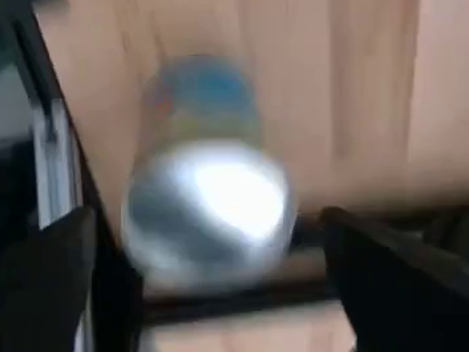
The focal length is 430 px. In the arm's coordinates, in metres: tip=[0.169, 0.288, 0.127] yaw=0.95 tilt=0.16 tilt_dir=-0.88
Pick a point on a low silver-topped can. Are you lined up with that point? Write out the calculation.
Low silver-topped can: at (207, 214)
Where the gripper would land: (209, 136)
Offset right in the picture ≈ 0.001 m
Offset up in the picture ≈ -0.027 m
Picture right, in the arm's axes = (cos(yaw), sin(yaw)) = (cos(0.95), sin(0.95)) = (0.582, 0.813)
Picture up, in the arm's axes = (-sin(yaw), cos(yaw)) = (-0.813, 0.582)
Move = offset right × picture right + offset up × picture up = 0.001 × (0.582, 0.813) + (-0.027) × (-0.813, 0.582) = (0.023, -0.015) m
Goal = tip + move = (0.169, 0.288) + (0.023, -0.015) = (0.192, 0.273) m
Length of the move = √(0.023² + (-0.015)²) = 0.027 m
Lined up (within 0.02 m)? 0.027 ≥ 0.02, so no
